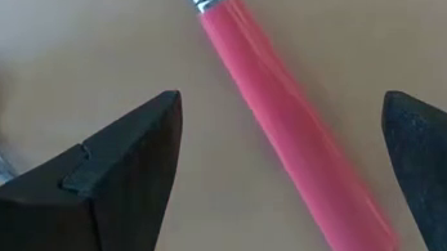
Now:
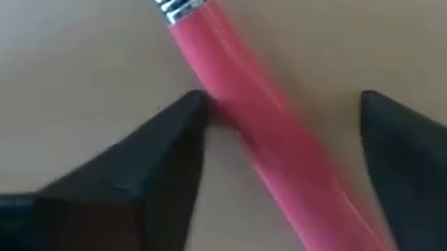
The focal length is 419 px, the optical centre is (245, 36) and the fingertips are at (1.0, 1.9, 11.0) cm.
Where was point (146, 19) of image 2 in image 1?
[178, 11]
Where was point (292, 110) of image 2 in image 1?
[303, 92]
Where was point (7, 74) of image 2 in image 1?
[60, 55]
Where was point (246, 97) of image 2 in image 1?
[262, 79]
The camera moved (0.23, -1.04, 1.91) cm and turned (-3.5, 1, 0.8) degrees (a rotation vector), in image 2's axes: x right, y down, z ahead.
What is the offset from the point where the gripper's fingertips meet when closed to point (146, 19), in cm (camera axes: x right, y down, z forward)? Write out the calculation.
In image 1: (178, 11)
Lens distortion: small
Corrected for the turn = (178, 11) rotated by (3.5, -1, -0.8) degrees = (170, -14)
Shift in y = -14 - 19 = -33 px
Pixels from centre = -14 - 36 = -50 px
Depth = (focal length * move down - pixels from centre * move ahead) / shift = (419 * (-1.04) - (-50) * 1.91) / (-33) = (-435.76 - (-95.5)) / (-33) = -340.26 / (-33) = 10.3 cm
Right of the camera = (x - centre x) * depth / focal length = (146 - 245) * 10.3 / 419 = -2.4 cm
Down from the camera = (y - centre y) * depth / focal length = (19 - 36) * 10.3 / 419 = -0.4 cm
From the fingertips = (right, down, depth) - fingertips = (-2.4, -0.4, 10.3) - (1.0, 1.9, 11.0) = (-3.4, -2.3, -0.7) cm
Between the fingers? no
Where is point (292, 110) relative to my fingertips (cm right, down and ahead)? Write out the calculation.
In image 1: (303, 92)
Lens distortion: small
Corrected for the turn = (303, 92) rotated by (3.5, -1, -0.8) degrees = (296, 65)
Shift in y = 65 - 110 = -45 px
Pixels from centre = 65 - 36 = 29 px
Depth = (focal length * move down - pixels from centre * move ahead) / shift = (419 * (-1.04) - 29 * 1.91) / (-45) = (-435.76 - 55.39) / (-45) = -491.15 / (-45) = 10.9 cm
Right of the camera = (x - centre x) * depth / focal length = (292 - 245) * 10.9 / 419 = 1.2 cm
Down from the camera = (y - centre y) * depth / focal length = (110 - 36) * 10.9 / 419 = 1.9 cm
From the fingertips = (right, down, depth) - fingertips = (1.2, 1.9, 10.9) - (1.0, 1.9, 11.0) = (0.2, 0.0, -0.1) cm
Between the fingers? yes
